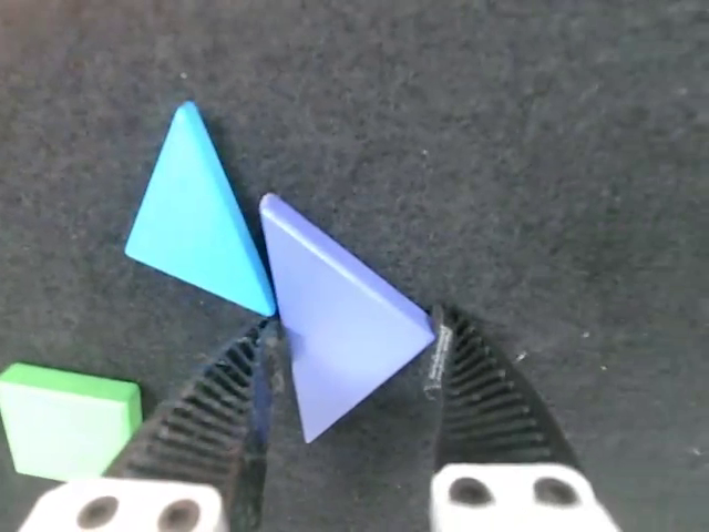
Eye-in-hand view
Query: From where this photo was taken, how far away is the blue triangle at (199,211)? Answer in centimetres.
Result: 10.7 cm.
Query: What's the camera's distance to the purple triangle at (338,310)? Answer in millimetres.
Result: 115 mm.
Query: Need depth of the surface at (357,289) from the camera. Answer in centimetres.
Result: 11.2 cm.
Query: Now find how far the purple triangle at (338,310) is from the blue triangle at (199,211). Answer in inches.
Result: 1.5 in.
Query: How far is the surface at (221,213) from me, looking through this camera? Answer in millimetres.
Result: 107 mm.
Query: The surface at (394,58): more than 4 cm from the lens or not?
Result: Yep.
